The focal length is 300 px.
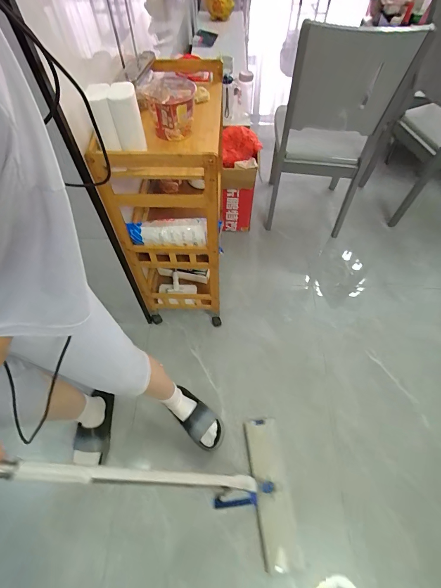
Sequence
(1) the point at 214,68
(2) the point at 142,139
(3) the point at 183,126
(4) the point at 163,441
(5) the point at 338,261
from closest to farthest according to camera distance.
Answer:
(2) the point at 142,139
(3) the point at 183,126
(1) the point at 214,68
(4) the point at 163,441
(5) the point at 338,261

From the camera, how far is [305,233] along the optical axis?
6.071 ft

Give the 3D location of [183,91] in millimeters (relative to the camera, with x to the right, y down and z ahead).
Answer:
(-91, -499, 733)

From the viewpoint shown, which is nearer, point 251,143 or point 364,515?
point 364,515

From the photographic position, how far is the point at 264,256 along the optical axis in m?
1.776

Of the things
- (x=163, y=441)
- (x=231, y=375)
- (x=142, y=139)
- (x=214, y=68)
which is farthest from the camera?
(x=231, y=375)

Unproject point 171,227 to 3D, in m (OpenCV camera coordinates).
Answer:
(-0.147, -0.198, 0.884)

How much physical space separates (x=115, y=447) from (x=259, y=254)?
4.035ft

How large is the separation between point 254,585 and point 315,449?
0.439 m

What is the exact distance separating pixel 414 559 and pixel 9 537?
1.341m

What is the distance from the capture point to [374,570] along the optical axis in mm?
961

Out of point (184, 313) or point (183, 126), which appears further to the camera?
point (184, 313)

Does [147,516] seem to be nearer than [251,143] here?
Yes

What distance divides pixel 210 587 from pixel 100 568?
34.9 cm

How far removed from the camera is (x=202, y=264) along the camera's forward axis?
1003 millimetres

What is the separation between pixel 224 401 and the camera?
115.0 cm

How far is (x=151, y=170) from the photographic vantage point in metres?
0.715

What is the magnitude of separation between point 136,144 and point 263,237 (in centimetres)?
116.1

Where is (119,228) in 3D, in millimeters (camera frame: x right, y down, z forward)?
(-286, -185, 846)

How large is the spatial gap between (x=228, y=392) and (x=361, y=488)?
59.0cm

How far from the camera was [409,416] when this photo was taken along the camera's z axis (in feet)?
3.921

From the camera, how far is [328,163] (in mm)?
1329

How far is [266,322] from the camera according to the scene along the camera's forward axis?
1344 mm
